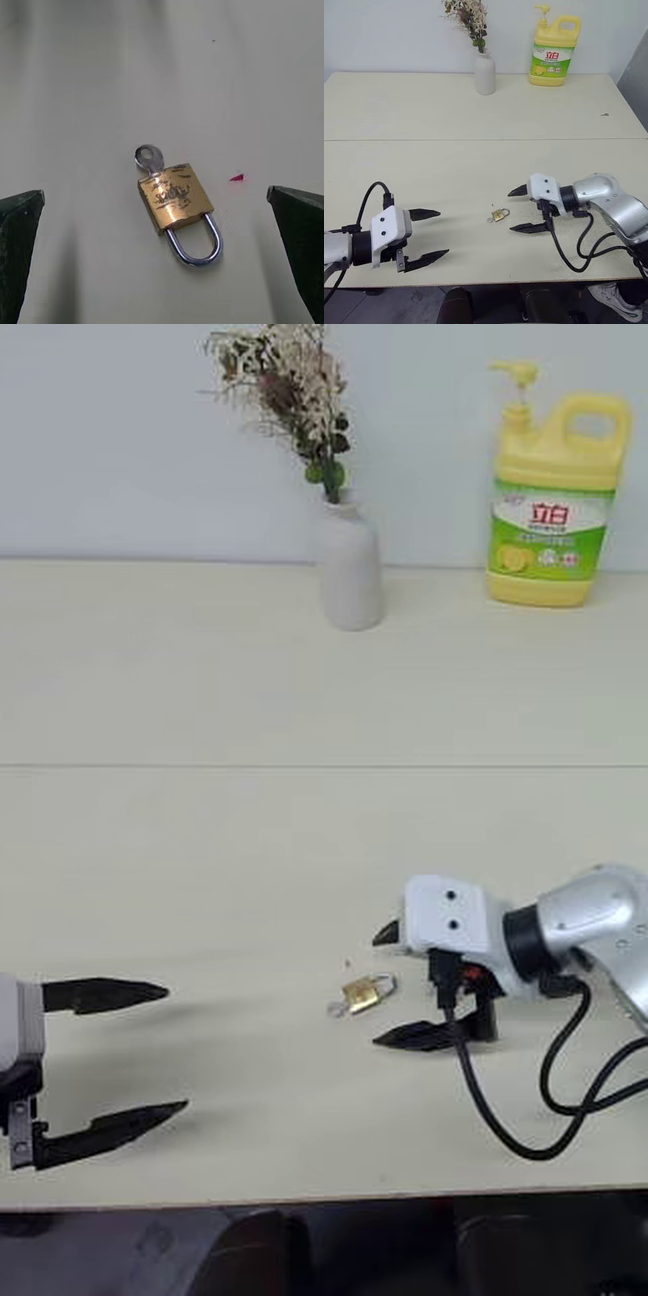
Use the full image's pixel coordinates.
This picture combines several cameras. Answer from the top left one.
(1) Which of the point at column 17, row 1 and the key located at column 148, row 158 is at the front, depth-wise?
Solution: the key located at column 148, row 158
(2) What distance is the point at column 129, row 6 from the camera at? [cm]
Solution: 21.2 centimeters
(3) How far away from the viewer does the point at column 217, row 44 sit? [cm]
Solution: 19.8 centimeters
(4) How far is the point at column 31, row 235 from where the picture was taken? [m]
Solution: 0.088 meters
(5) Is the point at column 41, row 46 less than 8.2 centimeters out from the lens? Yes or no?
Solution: no
